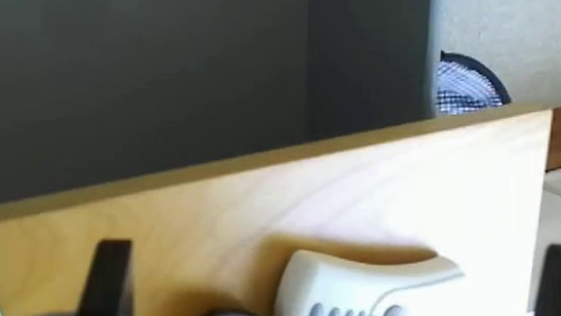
Pick the nearer of the surface at x=234, y=176 and the surface at x=407, y=195. Use a full sentence. Answer: In the comparison between the surface at x=234, y=176 and the surface at x=407, y=195, the closer to the camera is the surface at x=234, y=176.
From where this photo was taken, how far away is the surface at x=119, y=255? Use a full sentence. Answer: The surface at x=119, y=255 lies at roughly 5.6 inches from the camera.
Which one is more distant from the lens: the surface at x=142, y=37 or the surface at x=215, y=190? Use a full sentence. Answer: In this photo, of the surface at x=142, y=37 and the surface at x=215, y=190, the more distant one is the surface at x=142, y=37.
How much distance lies between the surface at x=330, y=194 and the surface at x=407, y=195, point to point? Use a full sentence. Answer: As the crow flies, the surface at x=330, y=194 to the surface at x=407, y=195 is 2.2 inches.
Could you estimate how far the surface at x=330, y=194 is from the camera? Use a full sentence. Answer: The camera sees the surface at x=330, y=194 at a depth of 17.2 inches.
